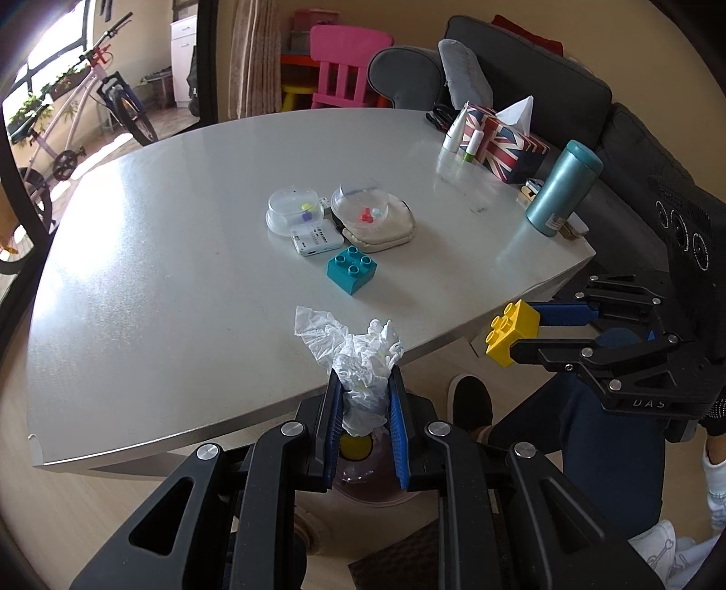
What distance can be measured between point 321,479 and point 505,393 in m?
0.79

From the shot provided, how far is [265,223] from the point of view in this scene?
275 mm

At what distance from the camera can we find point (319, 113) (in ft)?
1.54

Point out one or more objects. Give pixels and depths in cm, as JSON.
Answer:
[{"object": "Union Jack tissue box", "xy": [504, 145], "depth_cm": 39.7}, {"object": "teal brick", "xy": [352, 270], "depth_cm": 23.4}, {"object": "teal bottle", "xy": [563, 186], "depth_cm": 29.9}, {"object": "crumpled tissue", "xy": [359, 354], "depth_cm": 11.4}, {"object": "big pale worktop", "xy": [159, 254], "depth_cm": 23.1}]

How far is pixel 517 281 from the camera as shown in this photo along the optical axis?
0.976ft

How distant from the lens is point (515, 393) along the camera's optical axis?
710 millimetres

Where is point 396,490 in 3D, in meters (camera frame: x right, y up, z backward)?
(0.053, -0.317, -0.407)

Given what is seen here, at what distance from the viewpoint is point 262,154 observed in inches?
13.85

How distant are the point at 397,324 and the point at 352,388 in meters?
0.13

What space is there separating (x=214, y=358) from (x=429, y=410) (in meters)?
0.17

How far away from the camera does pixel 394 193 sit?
0.34m

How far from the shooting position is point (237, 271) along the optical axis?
237mm

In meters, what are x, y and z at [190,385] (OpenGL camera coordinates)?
(-0.134, -0.059, -0.176)

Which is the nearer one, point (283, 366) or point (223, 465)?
point (223, 465)

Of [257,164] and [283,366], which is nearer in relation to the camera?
[283,366]

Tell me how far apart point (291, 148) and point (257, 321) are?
0.991 feet

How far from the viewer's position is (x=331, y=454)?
7.5cm

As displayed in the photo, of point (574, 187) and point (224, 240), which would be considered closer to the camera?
point (224, 240)
